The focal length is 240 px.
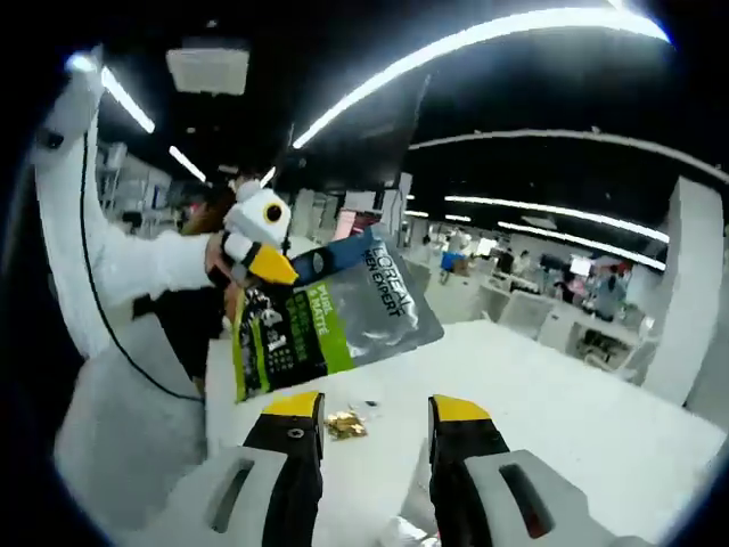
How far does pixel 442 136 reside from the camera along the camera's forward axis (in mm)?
3048

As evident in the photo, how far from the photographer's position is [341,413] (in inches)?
15.14

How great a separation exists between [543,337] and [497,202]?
3573 millimetres

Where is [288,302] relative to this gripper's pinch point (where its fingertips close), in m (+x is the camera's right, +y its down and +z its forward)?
(-0.083, -0.041, 0.053)

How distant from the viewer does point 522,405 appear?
448 millimetres

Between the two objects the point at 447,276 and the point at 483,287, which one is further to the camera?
the point at 447,276

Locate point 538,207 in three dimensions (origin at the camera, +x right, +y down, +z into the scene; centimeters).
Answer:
(323.9, -155.2, 395.9)

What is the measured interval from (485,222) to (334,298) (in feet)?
18.260

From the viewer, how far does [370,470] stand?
26.5cm

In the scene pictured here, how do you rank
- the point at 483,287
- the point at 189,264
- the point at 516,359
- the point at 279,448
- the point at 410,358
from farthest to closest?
the point at 483,287
the point at 516,359
the point at 410,358
the point at 189,264
the point at 279,448

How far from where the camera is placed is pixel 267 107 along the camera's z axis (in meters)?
2.374

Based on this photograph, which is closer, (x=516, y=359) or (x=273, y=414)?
(x=273, y=414)

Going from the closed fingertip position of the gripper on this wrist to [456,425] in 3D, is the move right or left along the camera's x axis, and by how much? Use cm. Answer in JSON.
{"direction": "right", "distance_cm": 1.8}

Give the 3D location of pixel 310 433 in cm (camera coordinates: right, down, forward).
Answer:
(-2.4, 5.3, 7.0)

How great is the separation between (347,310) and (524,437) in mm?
452

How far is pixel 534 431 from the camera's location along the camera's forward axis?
1.155ft

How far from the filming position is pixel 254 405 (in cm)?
34.4

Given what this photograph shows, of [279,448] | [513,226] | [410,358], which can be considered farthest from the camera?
[513,226]

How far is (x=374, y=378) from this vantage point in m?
0.513

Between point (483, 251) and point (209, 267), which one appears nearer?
point (209, 267)

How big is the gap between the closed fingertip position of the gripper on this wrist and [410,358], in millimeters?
539

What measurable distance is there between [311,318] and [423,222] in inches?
210.51

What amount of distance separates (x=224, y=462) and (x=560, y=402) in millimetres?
711

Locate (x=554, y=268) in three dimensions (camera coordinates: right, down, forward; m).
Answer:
(3.701, -0.330, 4.118)

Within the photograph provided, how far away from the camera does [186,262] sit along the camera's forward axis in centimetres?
24.7

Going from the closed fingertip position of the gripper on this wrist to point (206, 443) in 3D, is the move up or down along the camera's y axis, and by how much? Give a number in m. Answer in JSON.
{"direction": "down", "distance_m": 0.183}

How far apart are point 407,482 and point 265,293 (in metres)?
0.306
